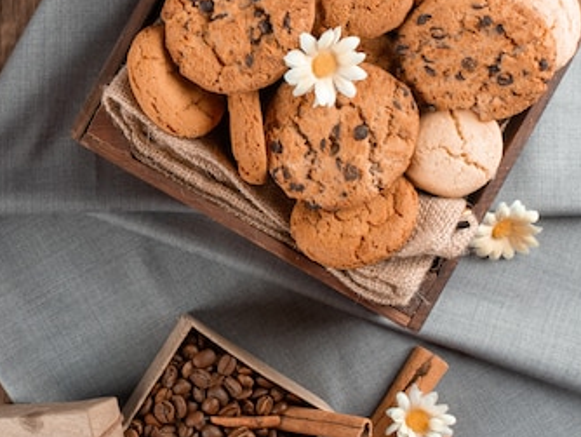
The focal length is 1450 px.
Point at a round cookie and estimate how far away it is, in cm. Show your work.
Position in the image: (477, 51)
Edge pixels: (397, 40), (554, 63)
Span in pixels = sqrt((554 - 397)^2 + (63 - 40)^2) = 159 px
True span ≈ 6.4 cm
Distance = focal length * true span / span in pixels = 1450 * 6.4 / 159 = 58.4 cm
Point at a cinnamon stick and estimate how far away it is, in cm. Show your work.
Position in the image: (305, 423)
Edge pixels: (211, 418), (371, 429)
Span in pixels = sqrt((371 - 211)^2 + (429 - 418)^2) = 160 px
True span ≈ 7.4 cm
Distance = focal length * true span / span in pixels = 1450 * 7.4 / 160 = 67.1 cm
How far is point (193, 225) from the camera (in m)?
0.716
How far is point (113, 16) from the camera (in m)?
0.717
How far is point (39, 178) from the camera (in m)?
0.722
